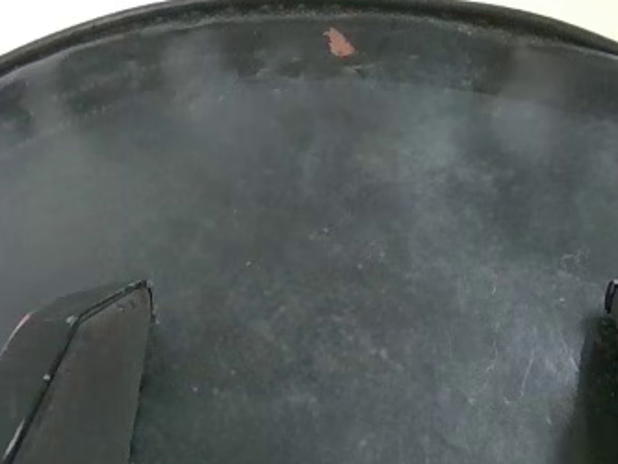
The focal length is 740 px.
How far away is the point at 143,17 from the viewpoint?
155 mm

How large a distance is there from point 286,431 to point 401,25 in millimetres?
89

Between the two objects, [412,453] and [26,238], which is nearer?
[412,453]

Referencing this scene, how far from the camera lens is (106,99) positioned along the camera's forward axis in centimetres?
14.4

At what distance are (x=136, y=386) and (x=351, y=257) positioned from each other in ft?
0.132

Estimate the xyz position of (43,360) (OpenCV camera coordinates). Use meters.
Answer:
(-0.025, 0.012, 0.070)

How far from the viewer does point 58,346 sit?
72 millimetres

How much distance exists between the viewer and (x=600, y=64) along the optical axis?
0.134 meters

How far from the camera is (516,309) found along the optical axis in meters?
0.110

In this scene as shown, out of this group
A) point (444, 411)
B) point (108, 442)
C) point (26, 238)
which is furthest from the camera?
point (26, 238)

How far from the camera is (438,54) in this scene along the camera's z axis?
145mm

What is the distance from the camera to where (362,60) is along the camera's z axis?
0.148m

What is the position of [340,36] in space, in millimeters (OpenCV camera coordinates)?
(7, -41, 152)

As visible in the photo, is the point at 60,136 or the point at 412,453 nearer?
the point at 412,453

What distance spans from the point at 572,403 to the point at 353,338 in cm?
3.2

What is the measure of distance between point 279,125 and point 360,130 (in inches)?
0.61

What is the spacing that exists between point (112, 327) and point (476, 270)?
5.8 centimetres

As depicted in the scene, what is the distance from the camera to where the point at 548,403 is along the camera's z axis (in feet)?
0.328

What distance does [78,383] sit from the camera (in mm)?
73

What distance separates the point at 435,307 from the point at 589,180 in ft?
0.124

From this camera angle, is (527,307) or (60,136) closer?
(527,307)

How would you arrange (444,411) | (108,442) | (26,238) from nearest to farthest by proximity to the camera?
1. (108,442)
2. (444,411)
3. (26,238)

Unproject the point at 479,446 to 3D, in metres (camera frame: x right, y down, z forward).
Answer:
(0.023, 0.029, 0.097)
